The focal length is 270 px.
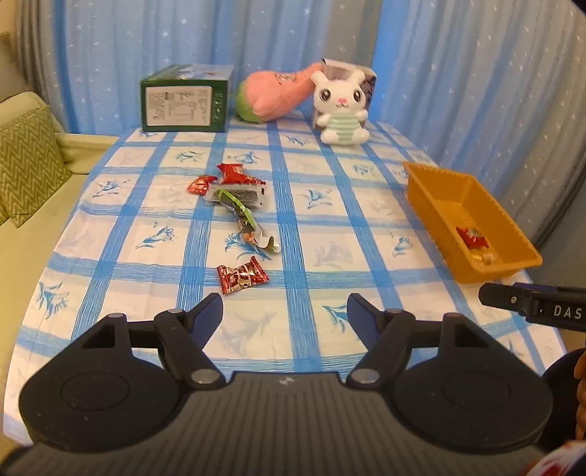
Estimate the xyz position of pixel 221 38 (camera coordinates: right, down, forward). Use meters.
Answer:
(-0.225, -0.674, 0.761)

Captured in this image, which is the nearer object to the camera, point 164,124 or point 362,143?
point 164,124

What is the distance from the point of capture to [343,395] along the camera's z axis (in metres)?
0.053

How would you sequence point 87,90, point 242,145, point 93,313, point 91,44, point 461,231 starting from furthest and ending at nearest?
point 87,90 → point 91,44 → point 242,145 → point 461,231 → point 93,313

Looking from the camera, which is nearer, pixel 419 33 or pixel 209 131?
pixel 209 131

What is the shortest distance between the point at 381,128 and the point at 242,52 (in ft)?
1.769

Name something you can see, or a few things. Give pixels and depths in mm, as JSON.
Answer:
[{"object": "red foil twist-wrapped candy", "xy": [241, 279], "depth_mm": 301}, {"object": "pink plush", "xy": [275, 93], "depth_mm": 608}, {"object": "green box", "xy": [185, 100], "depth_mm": 531}, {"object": "white rabbit plush", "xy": [341, 108], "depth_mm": 575}, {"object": "checked tablecloth", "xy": [304, 227], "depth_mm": 400}]

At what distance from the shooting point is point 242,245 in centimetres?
35.6

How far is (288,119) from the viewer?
0.732m

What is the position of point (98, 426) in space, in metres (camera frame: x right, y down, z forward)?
(-0.039, 0.040, 0.036)

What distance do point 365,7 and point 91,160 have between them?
1206 millimetres

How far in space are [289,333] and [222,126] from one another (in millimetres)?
493

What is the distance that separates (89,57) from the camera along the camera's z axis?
0.776 m

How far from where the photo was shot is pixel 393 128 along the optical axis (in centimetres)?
86.2

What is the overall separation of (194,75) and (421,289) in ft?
2.084

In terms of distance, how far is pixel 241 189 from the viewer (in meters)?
0.406

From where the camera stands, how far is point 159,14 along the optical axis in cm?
66.7

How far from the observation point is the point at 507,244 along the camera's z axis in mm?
399
